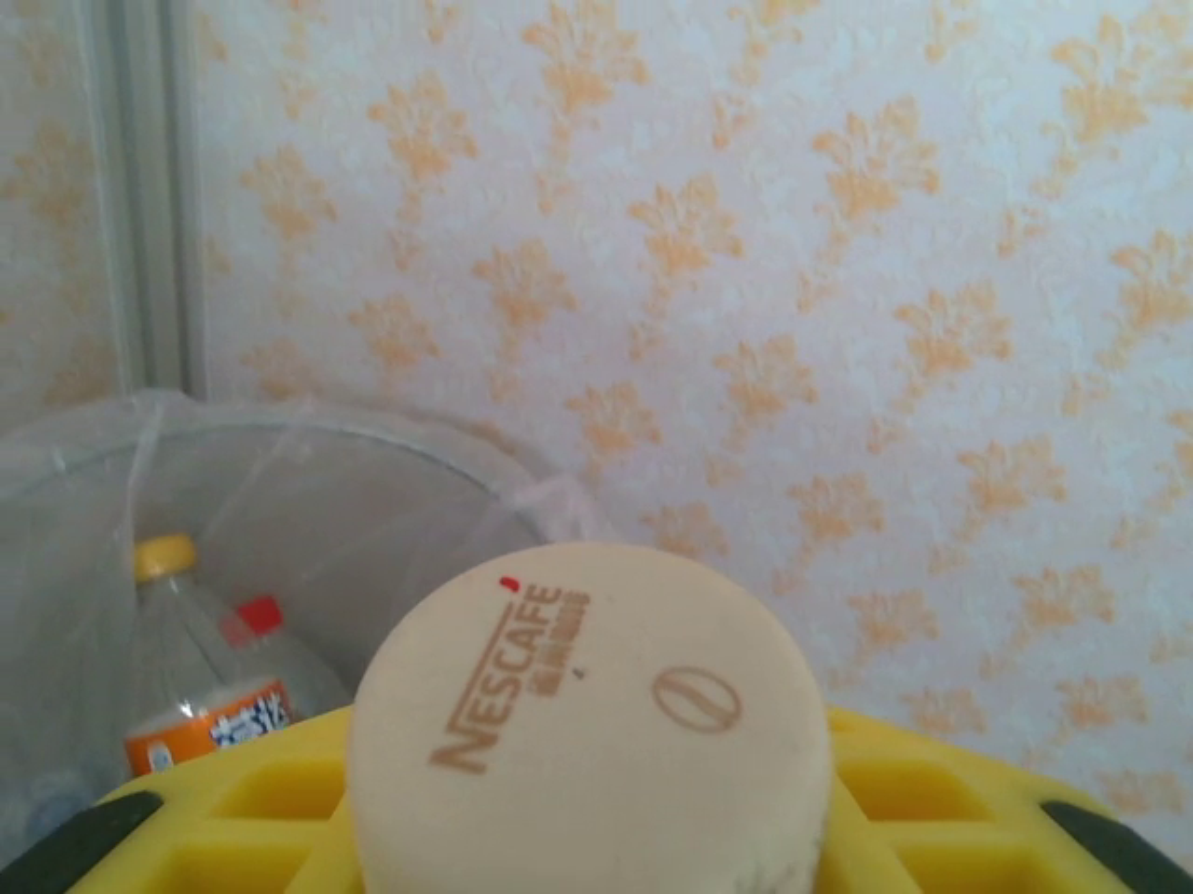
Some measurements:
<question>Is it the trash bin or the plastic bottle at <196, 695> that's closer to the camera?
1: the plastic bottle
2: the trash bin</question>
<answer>1</answer>
